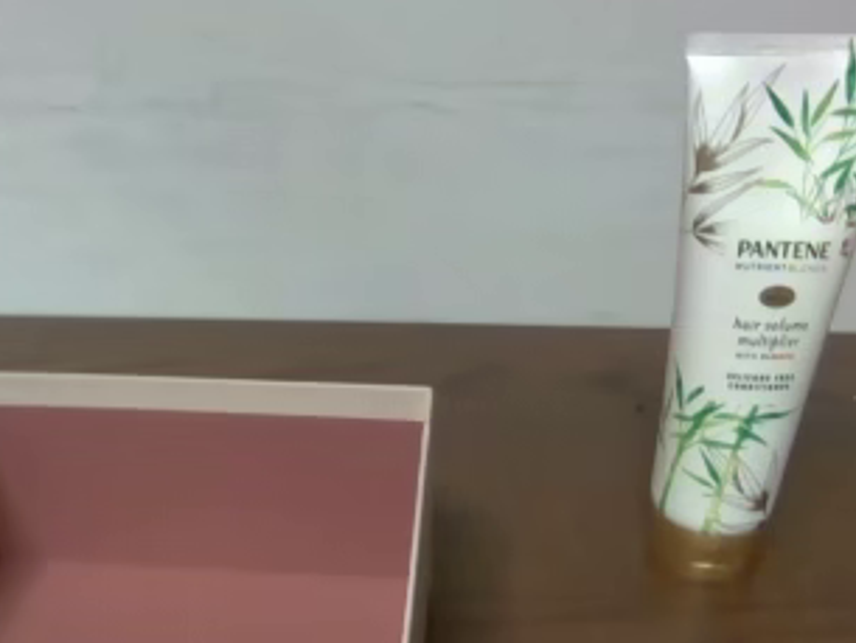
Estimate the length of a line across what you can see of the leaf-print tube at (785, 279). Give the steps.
Physical span: about 18.1 cm
Edges: (766, 515), (806, 37)
Span in pixels = sqrt((806 - 766)^2 + (515 - 37)^2) = 480 px
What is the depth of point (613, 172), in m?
0.556
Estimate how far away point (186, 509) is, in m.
0.369
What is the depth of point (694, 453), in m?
0.364
